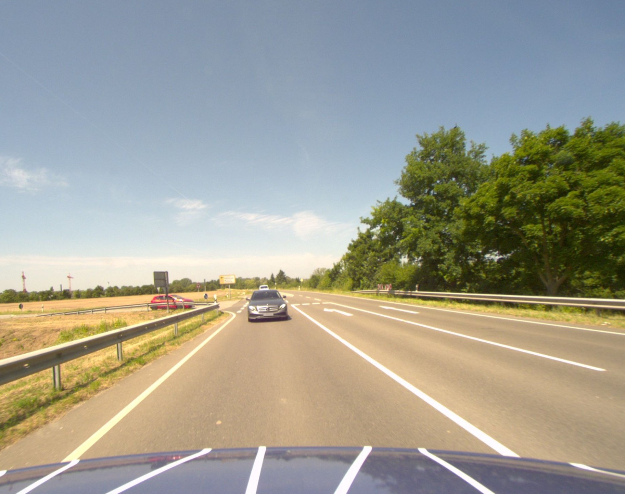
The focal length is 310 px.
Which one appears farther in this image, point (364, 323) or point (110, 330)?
point (110, 330)

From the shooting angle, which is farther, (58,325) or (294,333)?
(58,325)

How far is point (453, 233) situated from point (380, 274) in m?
16.2

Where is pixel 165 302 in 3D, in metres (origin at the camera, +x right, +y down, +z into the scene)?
(-13.15, 4.85, 25.60)

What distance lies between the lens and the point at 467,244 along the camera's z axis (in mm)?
22495

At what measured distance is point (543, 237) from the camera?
16.4 m

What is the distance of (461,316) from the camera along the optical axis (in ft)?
49.2

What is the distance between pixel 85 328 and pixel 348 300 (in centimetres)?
2126

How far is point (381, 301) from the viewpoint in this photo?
87.1ft

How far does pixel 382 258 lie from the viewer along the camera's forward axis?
43.1 m

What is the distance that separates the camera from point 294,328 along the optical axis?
1203cm

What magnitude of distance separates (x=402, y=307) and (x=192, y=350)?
14.9 metres

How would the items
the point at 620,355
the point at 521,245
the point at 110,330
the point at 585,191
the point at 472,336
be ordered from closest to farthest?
the point at 620,355
the point at 472,336
the point at 585,191
the point at 110,330
the point at 521,245

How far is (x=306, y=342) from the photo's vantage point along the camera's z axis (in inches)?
354

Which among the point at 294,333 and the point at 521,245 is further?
the point at 521,245

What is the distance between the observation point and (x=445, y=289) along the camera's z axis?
24626 millimetres

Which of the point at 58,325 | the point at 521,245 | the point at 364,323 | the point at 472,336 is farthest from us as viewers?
the point at 58,325

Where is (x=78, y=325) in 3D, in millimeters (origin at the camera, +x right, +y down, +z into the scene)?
(-17891, 5853, 20680)

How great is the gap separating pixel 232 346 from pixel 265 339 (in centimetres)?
136

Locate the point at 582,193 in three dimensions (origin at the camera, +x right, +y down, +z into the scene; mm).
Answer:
(10531, -1944, 14874)

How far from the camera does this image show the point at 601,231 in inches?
531

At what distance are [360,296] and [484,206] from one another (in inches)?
714

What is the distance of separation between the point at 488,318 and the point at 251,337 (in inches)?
400
